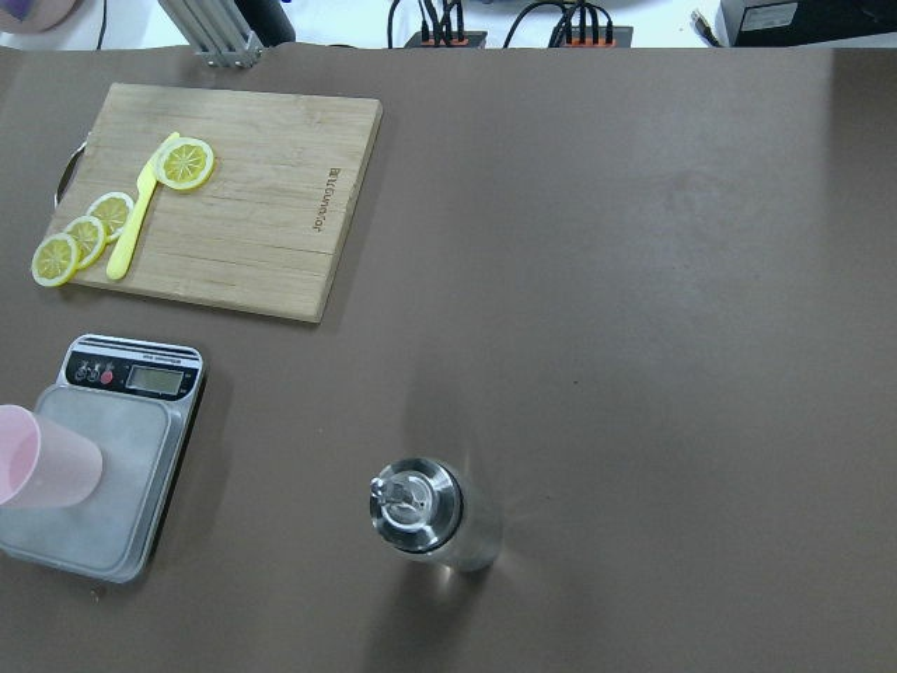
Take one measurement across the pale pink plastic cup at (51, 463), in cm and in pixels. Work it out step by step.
Physical size ≈ 6.9 cm
Edges: (51, 421), (51, 506)
Size in the image = 506 - 421 = 85 px
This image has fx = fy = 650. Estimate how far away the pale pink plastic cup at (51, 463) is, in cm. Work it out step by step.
Depth = focal length × physical size / size in the image = 650 × 6.9 / 85 = 52.8 cm
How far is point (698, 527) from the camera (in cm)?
47.5
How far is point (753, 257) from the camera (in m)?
0.535
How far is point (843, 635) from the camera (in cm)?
43.6
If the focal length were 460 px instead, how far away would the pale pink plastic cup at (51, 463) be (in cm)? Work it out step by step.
Depth = focal length × physical size / size in the image = 460 × 6.9 / 85 = 37.3 cm
